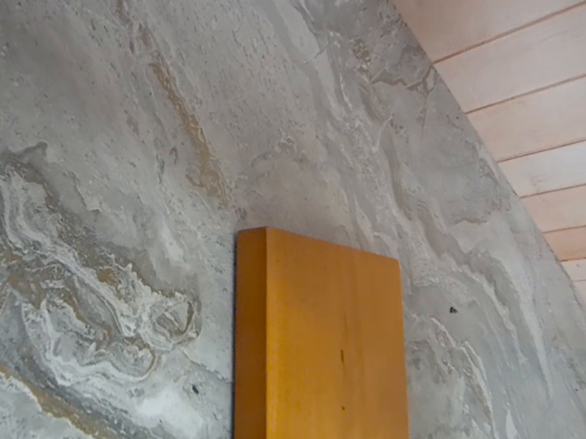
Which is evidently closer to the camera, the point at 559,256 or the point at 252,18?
the point at 252,18

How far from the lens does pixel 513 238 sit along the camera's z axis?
0.547 metres

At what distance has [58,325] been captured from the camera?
0.158 meters

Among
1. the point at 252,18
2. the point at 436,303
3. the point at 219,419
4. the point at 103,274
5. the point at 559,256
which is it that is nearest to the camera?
the point at 103,274

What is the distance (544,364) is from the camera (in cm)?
56.7

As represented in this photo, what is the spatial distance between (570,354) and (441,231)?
305 mm

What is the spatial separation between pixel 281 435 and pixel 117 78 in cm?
15.4

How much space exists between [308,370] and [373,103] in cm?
19.0

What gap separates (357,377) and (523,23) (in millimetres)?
310

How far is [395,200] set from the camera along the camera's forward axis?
1.209 ft

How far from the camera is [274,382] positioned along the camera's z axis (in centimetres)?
21.8

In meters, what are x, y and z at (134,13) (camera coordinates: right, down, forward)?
(-0.067, -0.082, 0.201)

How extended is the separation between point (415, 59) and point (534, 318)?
0.899ft

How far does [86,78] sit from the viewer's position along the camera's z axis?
0.585 feet

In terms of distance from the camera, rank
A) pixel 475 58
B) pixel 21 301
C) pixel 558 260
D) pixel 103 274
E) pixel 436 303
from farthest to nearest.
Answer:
pixel 558 260
pixel 475 58
pixel 436 303
pixel 103 274
pixel 21 301

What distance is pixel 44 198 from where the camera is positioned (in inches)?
6.23

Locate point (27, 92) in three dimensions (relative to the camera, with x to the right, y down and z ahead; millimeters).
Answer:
(-93, -42, 157)

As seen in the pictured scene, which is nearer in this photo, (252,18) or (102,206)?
(102,206)

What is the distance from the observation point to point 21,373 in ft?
0.479

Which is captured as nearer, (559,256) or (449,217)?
(449,217)

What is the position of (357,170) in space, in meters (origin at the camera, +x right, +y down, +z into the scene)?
(0.034, -0.029, 0.334)

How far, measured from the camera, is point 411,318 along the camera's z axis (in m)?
0.365

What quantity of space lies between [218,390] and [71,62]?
142 millimetres
